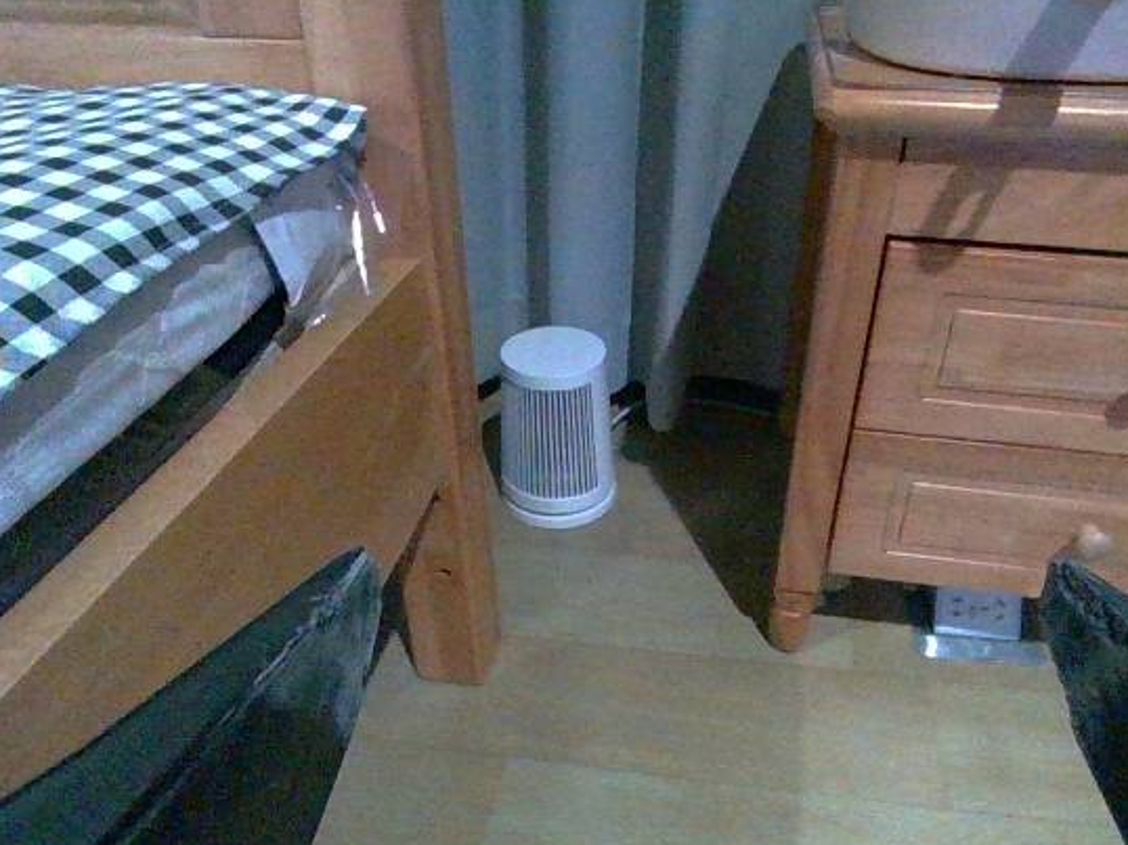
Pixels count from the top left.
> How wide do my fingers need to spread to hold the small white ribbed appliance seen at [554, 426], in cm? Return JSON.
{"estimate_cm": 11.5}
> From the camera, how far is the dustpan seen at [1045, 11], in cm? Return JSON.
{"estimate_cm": 46.0}
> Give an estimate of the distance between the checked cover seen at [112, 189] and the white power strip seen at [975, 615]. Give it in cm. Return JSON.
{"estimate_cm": 73.1}
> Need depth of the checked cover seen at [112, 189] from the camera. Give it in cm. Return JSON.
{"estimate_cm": 30.3}
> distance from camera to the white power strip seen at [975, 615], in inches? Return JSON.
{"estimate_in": 30.0}
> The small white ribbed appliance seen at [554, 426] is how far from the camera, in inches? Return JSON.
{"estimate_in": 34.4}
